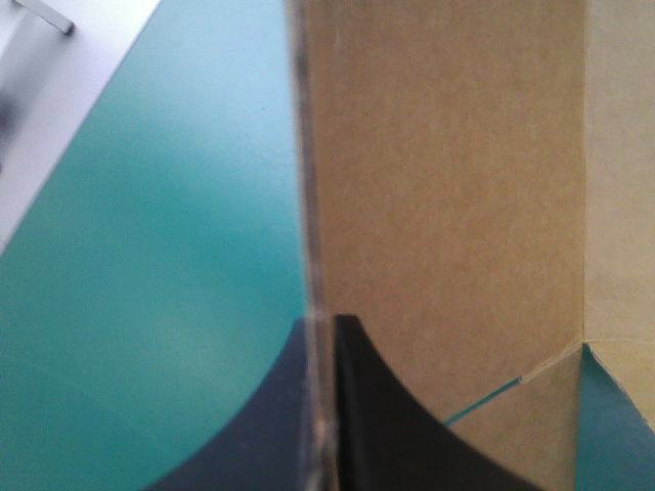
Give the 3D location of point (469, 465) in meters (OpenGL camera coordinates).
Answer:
(0.018, -0.030, -0.062)

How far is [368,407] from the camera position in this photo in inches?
3.08

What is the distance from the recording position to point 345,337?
103mm

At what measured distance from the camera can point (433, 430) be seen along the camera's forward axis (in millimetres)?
72

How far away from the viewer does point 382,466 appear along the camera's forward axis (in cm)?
6.2

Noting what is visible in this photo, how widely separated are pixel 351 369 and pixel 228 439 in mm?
27

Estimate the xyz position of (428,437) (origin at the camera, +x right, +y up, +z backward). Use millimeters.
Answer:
(14, -30, -70)

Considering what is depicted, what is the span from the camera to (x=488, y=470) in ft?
0.203

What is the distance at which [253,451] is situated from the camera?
6.7 centimetres

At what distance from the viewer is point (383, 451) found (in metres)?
0.066

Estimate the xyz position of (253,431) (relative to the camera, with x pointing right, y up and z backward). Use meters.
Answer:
(-0.010, -0.030, -0.073)

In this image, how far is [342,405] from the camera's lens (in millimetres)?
87

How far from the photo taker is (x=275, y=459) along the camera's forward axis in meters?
0.065
